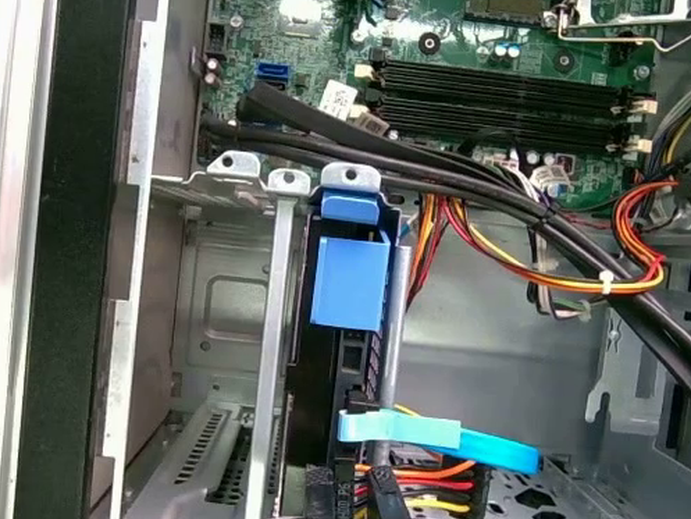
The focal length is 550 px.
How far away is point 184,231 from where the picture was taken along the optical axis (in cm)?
31.0

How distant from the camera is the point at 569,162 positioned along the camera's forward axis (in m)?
0.304

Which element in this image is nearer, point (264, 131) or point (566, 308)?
point (264, 131)

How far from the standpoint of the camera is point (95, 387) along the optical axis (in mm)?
144

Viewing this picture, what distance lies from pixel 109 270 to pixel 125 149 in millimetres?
33

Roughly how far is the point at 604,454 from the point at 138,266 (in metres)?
0.287

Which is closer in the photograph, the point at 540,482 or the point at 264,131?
the point at 264,131

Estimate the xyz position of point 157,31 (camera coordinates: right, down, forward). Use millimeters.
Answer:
(-51, -62, 148)

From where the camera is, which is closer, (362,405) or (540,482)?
(362,405)

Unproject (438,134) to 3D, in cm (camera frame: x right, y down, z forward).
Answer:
(4.9, -6.7, 29.8)

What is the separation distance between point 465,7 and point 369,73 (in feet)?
0.217

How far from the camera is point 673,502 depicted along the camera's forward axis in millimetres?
259

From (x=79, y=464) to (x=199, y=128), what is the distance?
0.630ft

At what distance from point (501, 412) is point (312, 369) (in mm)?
201

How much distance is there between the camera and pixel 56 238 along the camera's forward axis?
14.0 cm

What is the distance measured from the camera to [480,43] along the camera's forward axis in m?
0.304

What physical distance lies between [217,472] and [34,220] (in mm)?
188

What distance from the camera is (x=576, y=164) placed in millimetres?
311

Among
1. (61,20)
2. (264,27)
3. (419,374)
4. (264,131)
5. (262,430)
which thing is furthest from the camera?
(419,374)

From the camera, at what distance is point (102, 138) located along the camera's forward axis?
0.140 meters

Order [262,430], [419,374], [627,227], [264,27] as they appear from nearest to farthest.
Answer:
[262,430] → [627,227] → [264,27] → [419,374]

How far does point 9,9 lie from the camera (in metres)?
0.303

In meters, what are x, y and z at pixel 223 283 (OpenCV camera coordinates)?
(-0.070, 0.014, 0.312)
